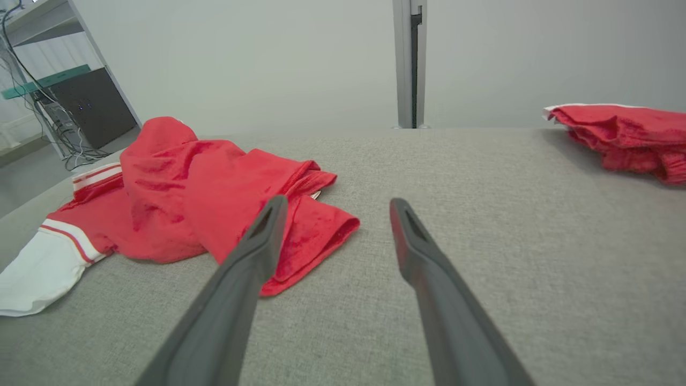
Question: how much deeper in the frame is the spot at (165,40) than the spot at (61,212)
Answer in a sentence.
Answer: The distance from the camera to the spot at (165,40) exceeds that to the spot at (61,212) by 41 cm.

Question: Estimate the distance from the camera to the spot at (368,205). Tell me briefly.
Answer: The spot at (368,205) sits 24 cm from the camera.

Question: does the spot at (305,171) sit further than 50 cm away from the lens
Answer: no

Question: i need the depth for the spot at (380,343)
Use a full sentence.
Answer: The distance between the camera and the spot at (380,343) comes out to 15 cm.

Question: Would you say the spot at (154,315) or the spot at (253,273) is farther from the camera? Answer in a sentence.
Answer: In terms of distance to the camera, between the spot at (154,315) and the spot at (253,273) the larger belongs to the spot at (154,315).

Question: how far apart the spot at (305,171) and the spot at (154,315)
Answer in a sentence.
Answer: The direct distance between the spot at (305,171) and the spot at (154,315) works out to 17 cm.

